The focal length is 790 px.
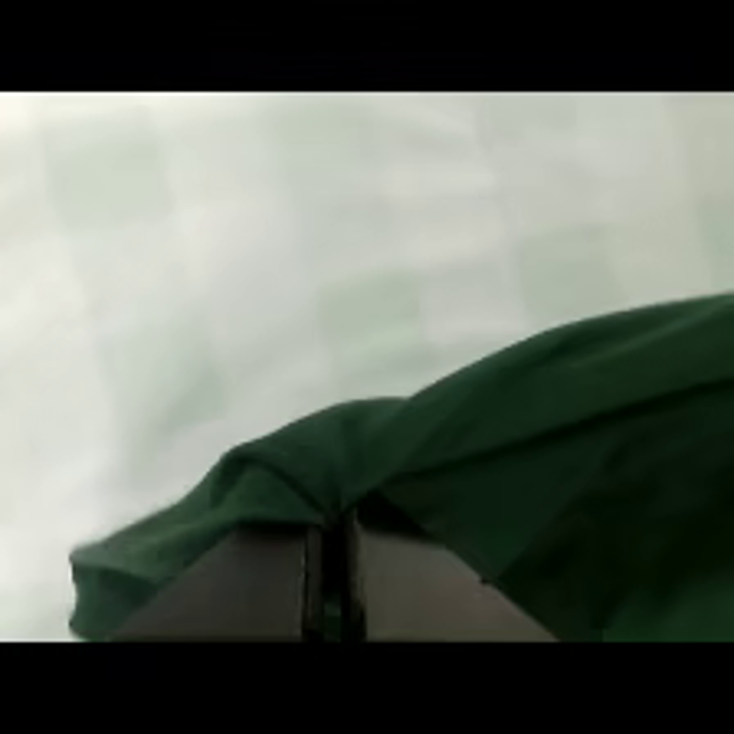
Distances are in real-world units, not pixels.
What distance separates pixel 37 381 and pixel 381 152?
13.8 cm

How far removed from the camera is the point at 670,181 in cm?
28.7

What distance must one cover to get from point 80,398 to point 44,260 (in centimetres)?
4.6

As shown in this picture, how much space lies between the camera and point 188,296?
0.261 metres

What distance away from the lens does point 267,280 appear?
0.868 ft

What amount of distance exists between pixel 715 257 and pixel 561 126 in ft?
0.247

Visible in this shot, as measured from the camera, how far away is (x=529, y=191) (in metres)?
0.279

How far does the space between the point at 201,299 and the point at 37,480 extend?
7.9 cm

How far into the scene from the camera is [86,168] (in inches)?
10.04

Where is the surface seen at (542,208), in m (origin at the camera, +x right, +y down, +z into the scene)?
(0.071, -0.061, 0.280)

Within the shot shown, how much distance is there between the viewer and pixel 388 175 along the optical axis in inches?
10.67

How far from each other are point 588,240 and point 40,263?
0.616 feet

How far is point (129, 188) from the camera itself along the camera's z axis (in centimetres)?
25.7

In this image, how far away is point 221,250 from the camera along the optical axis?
0.262 m

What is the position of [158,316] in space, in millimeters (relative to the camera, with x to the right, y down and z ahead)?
(-60, -21, 259)

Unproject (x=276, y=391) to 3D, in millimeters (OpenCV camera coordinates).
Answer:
(-22, 4, 265)

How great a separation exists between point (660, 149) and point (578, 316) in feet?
0.226

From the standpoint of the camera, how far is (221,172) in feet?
0.860
